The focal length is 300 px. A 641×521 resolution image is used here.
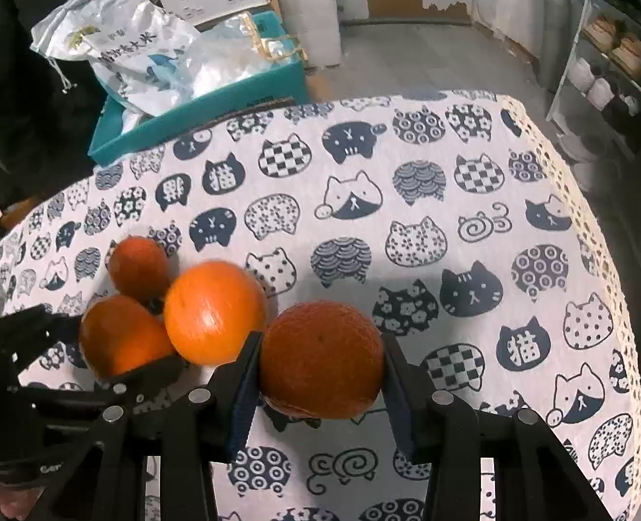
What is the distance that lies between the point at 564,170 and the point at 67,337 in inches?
15.29

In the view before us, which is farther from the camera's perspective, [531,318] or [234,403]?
[531,318]

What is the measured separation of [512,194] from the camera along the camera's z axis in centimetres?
18.2

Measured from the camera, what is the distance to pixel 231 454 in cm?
6.2

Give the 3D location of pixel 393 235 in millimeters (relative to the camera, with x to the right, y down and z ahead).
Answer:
(49, -17, 198)

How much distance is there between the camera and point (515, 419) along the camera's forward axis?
0.06 m

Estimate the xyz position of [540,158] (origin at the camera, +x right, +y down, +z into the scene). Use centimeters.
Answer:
(17.5, -8.2, 18.0)

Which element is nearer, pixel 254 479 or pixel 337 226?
pixel 254 479

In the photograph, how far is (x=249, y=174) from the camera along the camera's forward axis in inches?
8.72

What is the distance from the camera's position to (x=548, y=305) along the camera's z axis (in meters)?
0.15

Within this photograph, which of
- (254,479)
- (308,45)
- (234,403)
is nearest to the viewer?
(234,403)

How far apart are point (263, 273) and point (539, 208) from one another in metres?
0.20

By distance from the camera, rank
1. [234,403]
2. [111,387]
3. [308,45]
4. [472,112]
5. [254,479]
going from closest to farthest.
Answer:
[234,403], [111,387], [254,479], [472,112], [308,45]

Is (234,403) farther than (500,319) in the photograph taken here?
No

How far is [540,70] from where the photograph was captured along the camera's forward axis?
0.77 m

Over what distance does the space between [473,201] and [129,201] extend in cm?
29.1

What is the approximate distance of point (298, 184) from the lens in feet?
0.71

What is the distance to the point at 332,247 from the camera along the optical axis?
203 millimetres

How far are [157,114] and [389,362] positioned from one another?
0.47m

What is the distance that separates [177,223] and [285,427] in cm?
17.8

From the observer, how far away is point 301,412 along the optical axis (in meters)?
0.09

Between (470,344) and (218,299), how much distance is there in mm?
144

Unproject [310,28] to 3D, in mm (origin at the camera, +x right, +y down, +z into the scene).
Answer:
(-34, -764, 765)
